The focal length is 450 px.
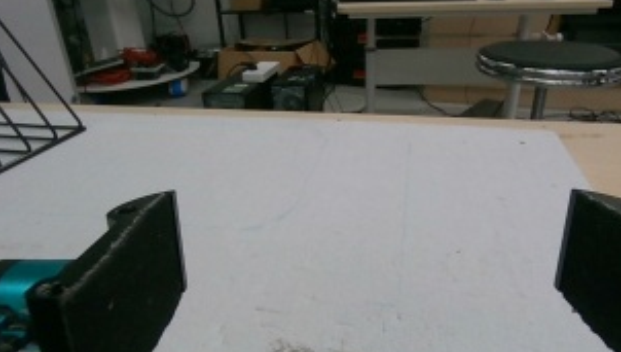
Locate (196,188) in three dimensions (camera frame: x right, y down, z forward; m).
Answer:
(-0.082, 0.009, 0.325)

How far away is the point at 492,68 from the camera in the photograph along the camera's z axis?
1.006m

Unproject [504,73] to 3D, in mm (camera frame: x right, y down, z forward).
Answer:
(427, -226, 978)

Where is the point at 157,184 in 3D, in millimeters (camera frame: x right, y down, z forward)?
(-113, 6, 334)

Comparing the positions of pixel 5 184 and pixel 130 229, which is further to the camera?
pixel 5 184

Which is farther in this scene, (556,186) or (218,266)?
(556,186)

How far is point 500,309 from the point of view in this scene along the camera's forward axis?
201mm

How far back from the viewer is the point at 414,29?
259.2cm

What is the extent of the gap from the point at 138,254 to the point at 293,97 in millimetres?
1747

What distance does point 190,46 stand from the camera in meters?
3.324

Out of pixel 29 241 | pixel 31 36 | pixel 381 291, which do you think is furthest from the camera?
pixel 31 36

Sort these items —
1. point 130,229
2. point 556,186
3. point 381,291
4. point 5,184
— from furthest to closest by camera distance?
point 5,184, point 556,186, point 381,291, point 130,229

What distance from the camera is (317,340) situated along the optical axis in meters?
0.192

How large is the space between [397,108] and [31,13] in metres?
1.855

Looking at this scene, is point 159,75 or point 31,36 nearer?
point 31,36

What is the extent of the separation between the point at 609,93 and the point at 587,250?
2.635m

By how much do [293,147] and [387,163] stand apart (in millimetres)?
86

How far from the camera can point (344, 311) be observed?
207 millimetres

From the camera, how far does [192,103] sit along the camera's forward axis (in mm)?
2755

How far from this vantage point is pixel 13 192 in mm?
334

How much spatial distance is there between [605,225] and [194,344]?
0.166 meters

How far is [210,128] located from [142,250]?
1.206 feet

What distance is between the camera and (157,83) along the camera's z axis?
109.56 inches
